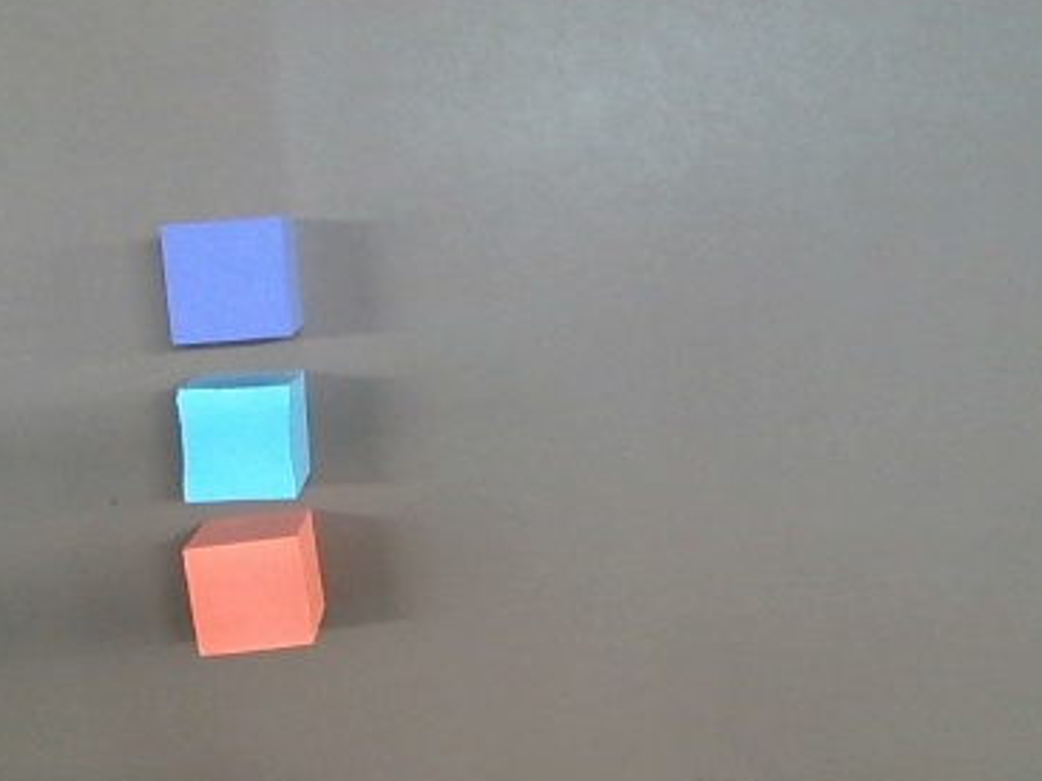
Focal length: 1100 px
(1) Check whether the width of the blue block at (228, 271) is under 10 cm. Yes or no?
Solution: yes
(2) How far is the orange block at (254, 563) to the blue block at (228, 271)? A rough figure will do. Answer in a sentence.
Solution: I get 15 cm.
